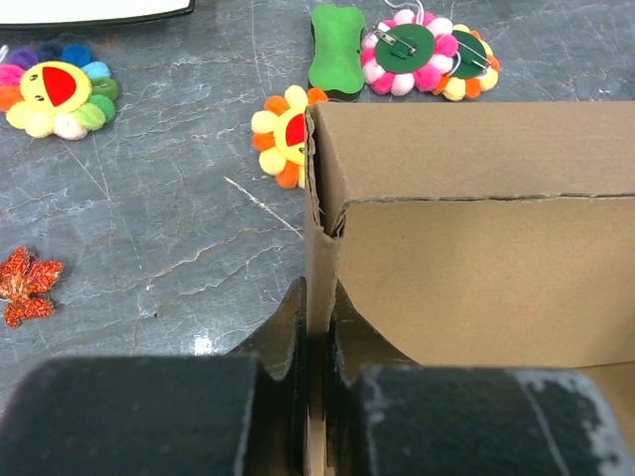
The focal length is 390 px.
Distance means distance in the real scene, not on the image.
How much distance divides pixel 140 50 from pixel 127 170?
0.09m

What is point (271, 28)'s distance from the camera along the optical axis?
295 mm

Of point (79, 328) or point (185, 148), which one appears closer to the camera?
point (79, 328)

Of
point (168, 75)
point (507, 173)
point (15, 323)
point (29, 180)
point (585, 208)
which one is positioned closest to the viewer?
point (507, 173)

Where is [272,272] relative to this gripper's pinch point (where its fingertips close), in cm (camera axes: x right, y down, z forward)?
(-3.1, 0.3, 10.2)

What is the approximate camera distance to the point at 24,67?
0.25m

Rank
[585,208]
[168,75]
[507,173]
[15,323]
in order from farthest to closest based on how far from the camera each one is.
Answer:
[168,75] → [15,323] → [585,208] → [507,173]

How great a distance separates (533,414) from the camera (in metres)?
0.03

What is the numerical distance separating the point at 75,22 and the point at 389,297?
0.26 metres

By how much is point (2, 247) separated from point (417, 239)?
25.1cm

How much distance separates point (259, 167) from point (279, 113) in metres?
0.04

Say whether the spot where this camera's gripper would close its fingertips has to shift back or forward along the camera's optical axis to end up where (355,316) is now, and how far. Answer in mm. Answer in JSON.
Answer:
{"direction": "back", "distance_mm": 44}

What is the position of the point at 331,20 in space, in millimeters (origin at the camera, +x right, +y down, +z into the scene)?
(6, -158, 279)

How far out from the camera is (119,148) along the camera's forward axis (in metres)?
0.26

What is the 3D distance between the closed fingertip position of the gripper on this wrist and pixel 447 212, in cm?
5.9

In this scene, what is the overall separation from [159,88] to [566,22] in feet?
1.10

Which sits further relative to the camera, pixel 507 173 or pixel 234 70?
pixel 234 70

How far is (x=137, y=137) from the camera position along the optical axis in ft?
0.87

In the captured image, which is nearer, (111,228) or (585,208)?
(585,208)

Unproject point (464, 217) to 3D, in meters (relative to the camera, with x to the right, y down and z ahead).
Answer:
(0.058, -0.009, 0.158)

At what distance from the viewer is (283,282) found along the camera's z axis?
0.25 metres

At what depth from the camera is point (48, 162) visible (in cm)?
25.4

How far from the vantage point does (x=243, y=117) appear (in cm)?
27.5

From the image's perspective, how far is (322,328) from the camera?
0.10 metres

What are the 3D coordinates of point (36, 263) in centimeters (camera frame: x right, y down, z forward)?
(-17.1, 1.4, 23.0)

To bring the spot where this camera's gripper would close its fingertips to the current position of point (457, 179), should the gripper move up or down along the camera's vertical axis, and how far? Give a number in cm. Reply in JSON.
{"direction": "up", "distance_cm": 3.3}

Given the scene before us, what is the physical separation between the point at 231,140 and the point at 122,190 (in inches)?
3.13
